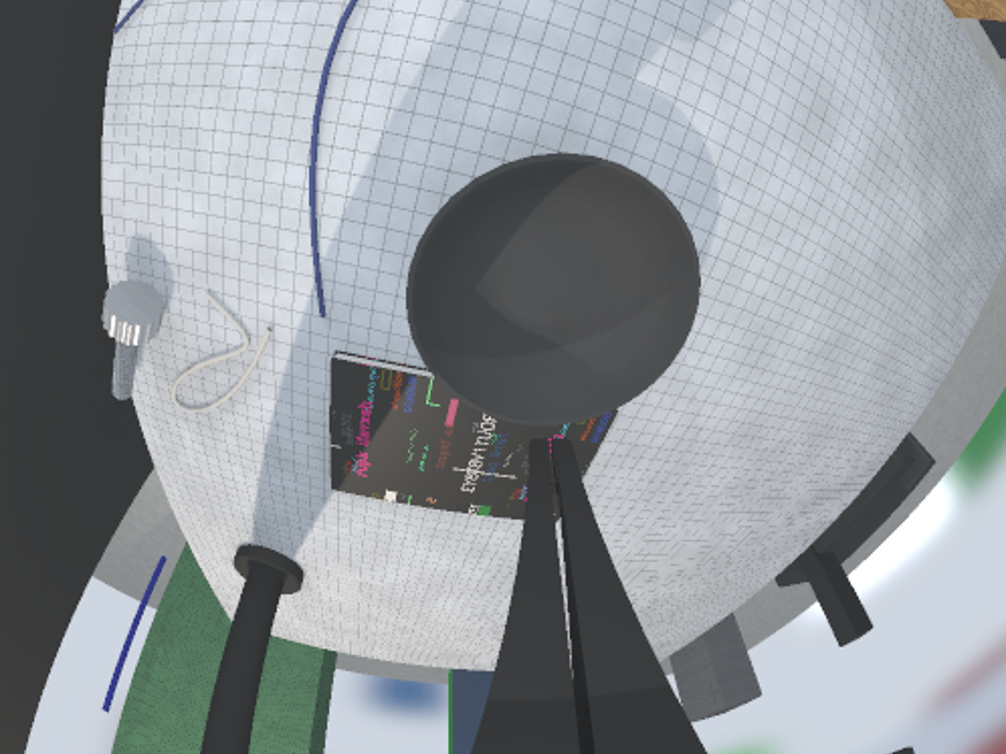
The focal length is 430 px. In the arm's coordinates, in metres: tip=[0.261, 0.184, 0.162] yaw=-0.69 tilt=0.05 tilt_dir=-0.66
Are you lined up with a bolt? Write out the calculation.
Bolt: at (130, 324)
Going straight down, the gripper lands at: (513, 259)
Gap right in the picture ≈ -0.251 m
Gap up in the picture ≈ -0.006 m
Picture right, in the arm's axes = (cos(yaw), sin(yaw)) = (cos(-0.69), sin(-0.69)) = (0.771, -0.637)
Picture up, in the arm's axes = (-sin(yaw), cos(yaw)) = (0.637, 0.771)
Move = gap right × picture right + gap up × picture up = -0.251 × (0.771, -0.637) + (-0.006) × (0.637, 0.771) = (-0.197, 0.155) m
Target = tip + move = (0.261, 0.184) + (-0.197, 0.155) = (0.064, 0.339) m
Length of the move = √((-0.197)² + 0.155²) = 0.251 m
Lined up (within 0.02 m)? 0.251 ≥ 0.02, so no
